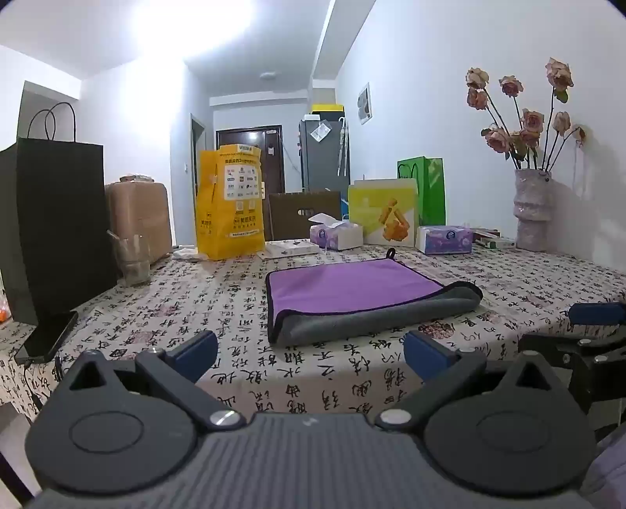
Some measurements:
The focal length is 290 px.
Find the purple towel. Give the pixel, then the depth in cm. Don't guess: give "skip" if it isn't shown.
352,288, 48.5 cm
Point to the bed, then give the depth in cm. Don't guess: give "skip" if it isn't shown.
skip
Give me the depth of the green bag. Tell me briefly. Don't guess: give "skip" if it isn't shown.
84.0 cm from the camera.
Locate a patterned tablecloth with one point. Don't guess: give "skip" if it isn't shown.
235,298
Distance of the green-yellow box at pixel 385,213 relative to the surface at 451,118? Tell me briefly. Don't guess: give "skip" if it isn't shown.
approx 81.6 cm
